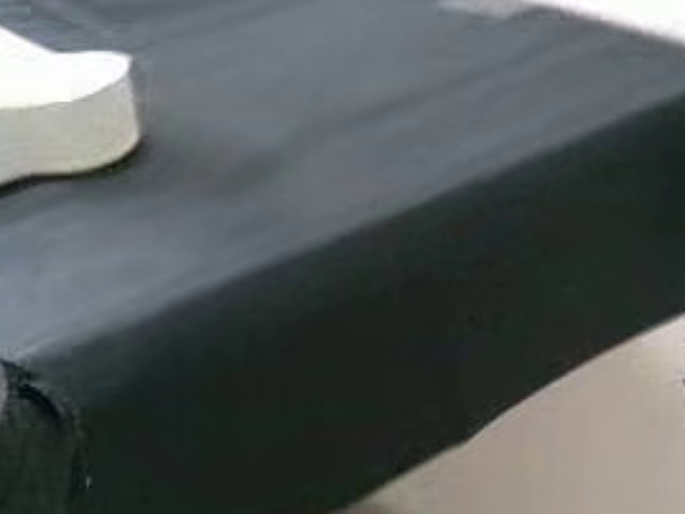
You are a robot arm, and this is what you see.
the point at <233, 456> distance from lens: 0.379 metres.
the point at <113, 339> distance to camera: 0.353 metres.
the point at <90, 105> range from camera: 0.456 metres.
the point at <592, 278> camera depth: 0.443 metres.
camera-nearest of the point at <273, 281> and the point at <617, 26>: The point at <273, 281>.
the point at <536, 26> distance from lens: 0.563 metres.
